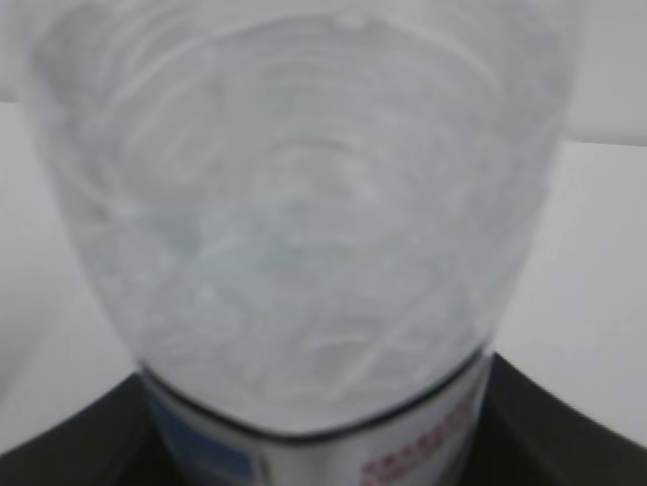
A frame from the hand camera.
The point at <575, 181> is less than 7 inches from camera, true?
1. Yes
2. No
2. No
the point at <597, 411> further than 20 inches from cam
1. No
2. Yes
1. No
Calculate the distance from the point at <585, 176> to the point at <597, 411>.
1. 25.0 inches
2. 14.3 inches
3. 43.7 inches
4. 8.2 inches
4. 8.2 inches
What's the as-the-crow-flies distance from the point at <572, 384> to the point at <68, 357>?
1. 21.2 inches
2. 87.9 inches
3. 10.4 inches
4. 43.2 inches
3. 10.4 inches
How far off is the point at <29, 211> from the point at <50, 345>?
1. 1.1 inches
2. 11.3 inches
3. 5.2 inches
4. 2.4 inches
3. 5.2 inches
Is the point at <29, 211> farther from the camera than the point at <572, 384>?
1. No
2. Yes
2. Yes
